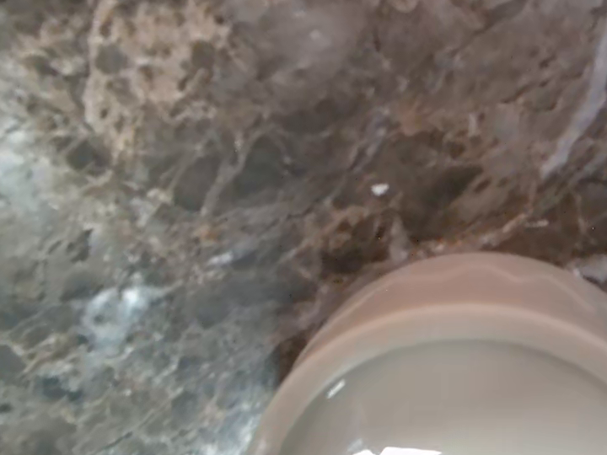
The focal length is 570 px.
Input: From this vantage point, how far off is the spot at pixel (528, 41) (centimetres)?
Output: 9 centimetres.
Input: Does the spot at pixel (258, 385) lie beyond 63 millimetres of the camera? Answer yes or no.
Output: Yes.
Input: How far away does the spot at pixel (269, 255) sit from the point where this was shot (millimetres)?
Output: 112 millimetres.
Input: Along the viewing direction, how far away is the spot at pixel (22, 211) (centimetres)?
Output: 13 centimetres.
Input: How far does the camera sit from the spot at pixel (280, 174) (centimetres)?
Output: 11 centimetres.
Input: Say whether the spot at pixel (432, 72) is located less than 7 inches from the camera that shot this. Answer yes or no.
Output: Yes.
